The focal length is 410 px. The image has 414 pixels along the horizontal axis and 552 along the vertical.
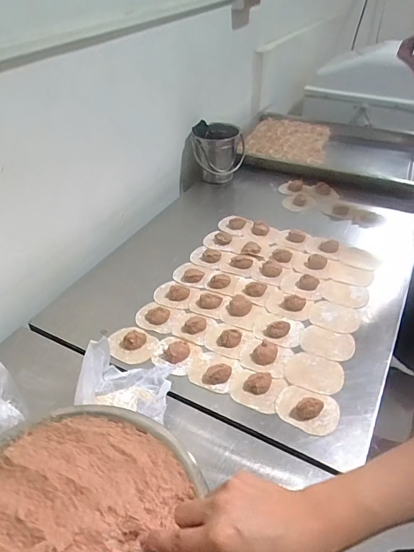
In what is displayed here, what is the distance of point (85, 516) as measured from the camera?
14.80 inches

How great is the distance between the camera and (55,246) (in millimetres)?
866

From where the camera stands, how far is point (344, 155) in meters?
1.342

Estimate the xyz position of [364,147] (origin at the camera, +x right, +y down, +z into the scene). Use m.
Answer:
(0.532, -0.434, 1.370)

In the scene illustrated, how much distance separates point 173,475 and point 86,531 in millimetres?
99

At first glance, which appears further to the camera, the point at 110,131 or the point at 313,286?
the point at 110,131

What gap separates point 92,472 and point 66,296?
427mm

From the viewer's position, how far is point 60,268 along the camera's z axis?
2.820 feet

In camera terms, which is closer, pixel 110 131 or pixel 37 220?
pixel 37 220

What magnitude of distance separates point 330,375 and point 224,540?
1.329 ft

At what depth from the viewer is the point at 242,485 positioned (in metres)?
0.330

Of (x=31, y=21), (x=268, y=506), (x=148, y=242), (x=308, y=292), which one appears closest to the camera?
(x=268, y=506)

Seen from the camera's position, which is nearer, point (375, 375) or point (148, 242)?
point (375, 375)

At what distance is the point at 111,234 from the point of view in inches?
39.80

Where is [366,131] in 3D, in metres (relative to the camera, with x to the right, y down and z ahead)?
(0.546, -0.497, 1.393)

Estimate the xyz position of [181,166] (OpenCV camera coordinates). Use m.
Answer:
(-0.073, -0.311, 1.149)

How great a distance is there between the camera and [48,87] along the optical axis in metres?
0.803

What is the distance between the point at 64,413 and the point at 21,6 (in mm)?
1710

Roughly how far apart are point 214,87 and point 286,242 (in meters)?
0.656

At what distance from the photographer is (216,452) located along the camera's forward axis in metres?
0.595

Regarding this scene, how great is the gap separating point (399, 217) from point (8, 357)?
37.02 inches

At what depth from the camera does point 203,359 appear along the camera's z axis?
0.682 metres

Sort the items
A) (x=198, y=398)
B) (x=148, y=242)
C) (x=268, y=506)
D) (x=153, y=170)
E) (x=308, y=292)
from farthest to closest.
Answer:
(x=153, y=170) > (x=148, y=242) > (x=308, y=292) > (x=198, y=398) > (x=268, y=506)
